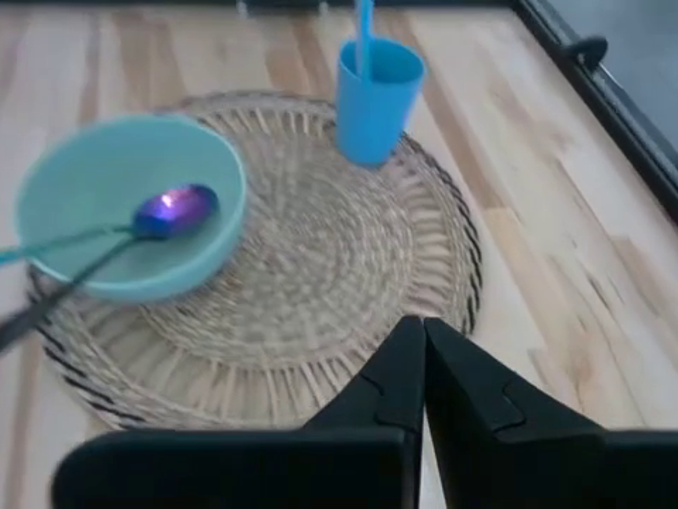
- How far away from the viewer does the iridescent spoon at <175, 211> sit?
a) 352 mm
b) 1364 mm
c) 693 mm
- a
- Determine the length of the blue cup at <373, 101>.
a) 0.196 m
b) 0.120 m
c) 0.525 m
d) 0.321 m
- b
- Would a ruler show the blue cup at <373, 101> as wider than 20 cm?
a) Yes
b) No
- b
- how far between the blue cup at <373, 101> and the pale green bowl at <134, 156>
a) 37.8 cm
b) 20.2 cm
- b
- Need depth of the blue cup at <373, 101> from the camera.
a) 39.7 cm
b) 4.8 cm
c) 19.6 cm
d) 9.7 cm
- a
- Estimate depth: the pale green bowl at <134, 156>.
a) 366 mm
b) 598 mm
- a
